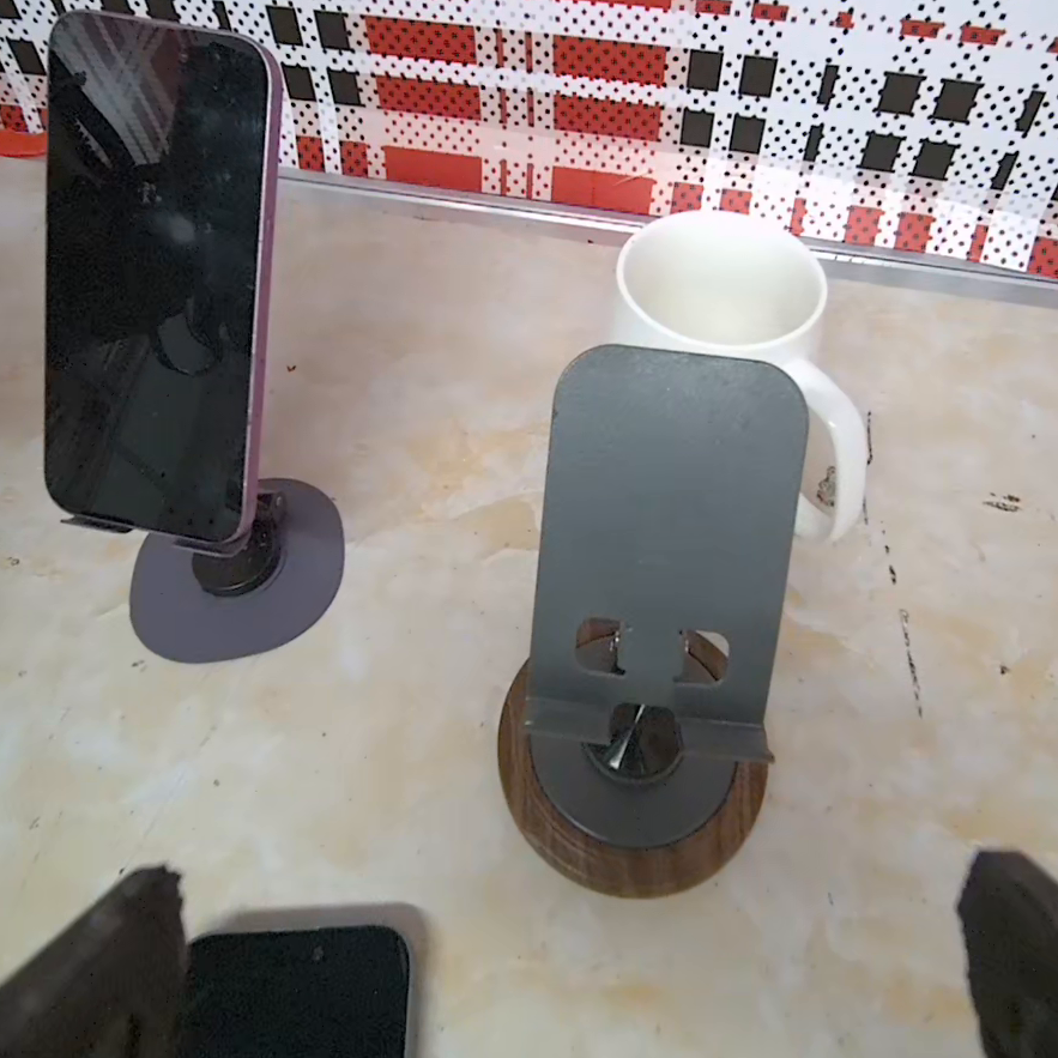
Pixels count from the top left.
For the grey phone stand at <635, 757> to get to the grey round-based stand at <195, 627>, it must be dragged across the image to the left.
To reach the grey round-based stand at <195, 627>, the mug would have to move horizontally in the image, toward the left.
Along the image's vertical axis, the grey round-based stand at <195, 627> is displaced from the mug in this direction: down.
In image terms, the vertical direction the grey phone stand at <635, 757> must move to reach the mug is up.
